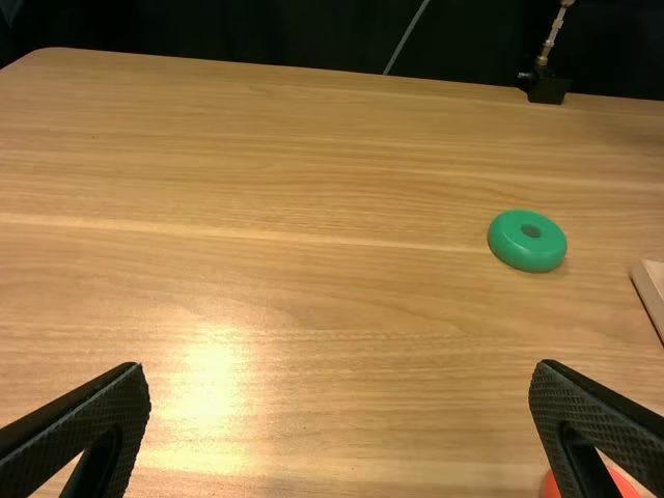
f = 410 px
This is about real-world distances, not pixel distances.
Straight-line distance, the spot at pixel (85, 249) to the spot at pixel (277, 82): 337 millimetres.
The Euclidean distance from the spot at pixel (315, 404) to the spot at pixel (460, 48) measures 648 millimetres.
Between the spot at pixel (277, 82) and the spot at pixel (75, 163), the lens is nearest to the spot at pixel (75, 163).
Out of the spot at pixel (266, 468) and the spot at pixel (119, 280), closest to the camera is the spot at pixel (266, 468).
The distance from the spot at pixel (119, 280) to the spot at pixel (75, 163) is 162 millimetres.
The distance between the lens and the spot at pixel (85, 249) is 284 millimetres.
